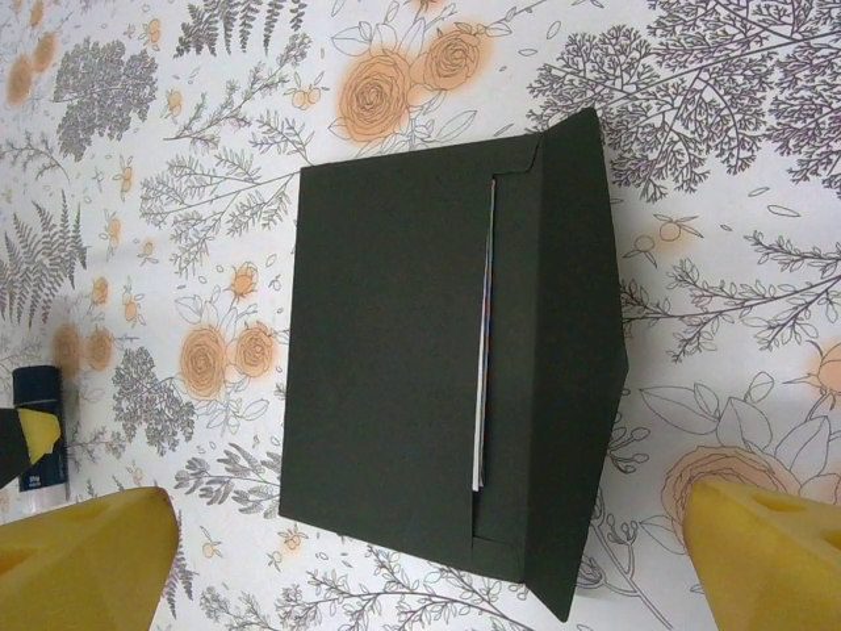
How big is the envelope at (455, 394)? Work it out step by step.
Actual span ≈ 17.5 cm
Endpoints: (445, 563), (471, 144)
Apparent span = √((471 − 445)² + (563 − 144)²) = 420 px
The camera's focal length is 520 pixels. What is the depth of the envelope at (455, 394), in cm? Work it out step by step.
Distance = focal length × actual span ÷ apparent span = 520 × 17.5 ÷ 420 = 21.7 cm
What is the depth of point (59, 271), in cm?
37.3
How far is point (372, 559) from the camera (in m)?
0.23
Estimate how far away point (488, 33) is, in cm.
21.6
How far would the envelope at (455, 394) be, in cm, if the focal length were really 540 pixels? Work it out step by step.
Distance = focal length × actual span ÷ apparent span = 540 × 17.5 ÷ 420 = 22.5 cm
